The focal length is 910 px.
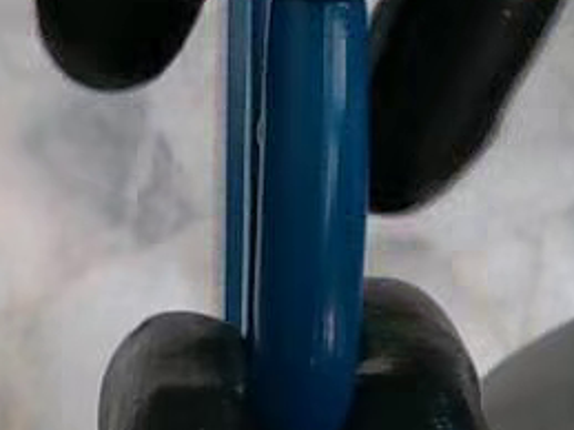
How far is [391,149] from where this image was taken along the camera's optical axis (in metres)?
0.082

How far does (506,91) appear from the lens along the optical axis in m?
0.086

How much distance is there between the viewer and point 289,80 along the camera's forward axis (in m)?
0.075

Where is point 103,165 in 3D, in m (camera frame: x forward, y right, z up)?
(0.944, -0.193, 0.051)

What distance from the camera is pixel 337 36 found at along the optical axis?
2.98 inches

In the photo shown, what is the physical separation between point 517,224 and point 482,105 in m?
0.953

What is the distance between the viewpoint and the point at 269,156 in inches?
2.97

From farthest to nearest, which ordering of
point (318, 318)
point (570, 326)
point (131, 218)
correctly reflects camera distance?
point (131, 218) > point (570, 326) > point (318, 318)

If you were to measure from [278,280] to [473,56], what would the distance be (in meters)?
0.026

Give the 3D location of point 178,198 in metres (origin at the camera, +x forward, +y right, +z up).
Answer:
(0.939, -0.113, 0.016)

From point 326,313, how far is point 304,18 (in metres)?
0.024

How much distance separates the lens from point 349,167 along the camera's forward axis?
75mm

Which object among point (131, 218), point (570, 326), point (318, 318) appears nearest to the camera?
point (318, 318)

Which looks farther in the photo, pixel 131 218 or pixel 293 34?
pixel 131 218

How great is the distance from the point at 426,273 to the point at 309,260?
0.896 m

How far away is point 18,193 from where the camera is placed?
91.4 cm

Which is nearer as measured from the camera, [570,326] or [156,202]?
[570,326]

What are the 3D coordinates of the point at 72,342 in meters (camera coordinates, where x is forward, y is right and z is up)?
(0.848, -0.206, -0.122)

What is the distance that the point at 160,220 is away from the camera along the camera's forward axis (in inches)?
36.35

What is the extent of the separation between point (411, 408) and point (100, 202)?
2.870 feet

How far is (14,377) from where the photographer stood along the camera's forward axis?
825 millimetres

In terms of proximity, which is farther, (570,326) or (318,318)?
(570,326)
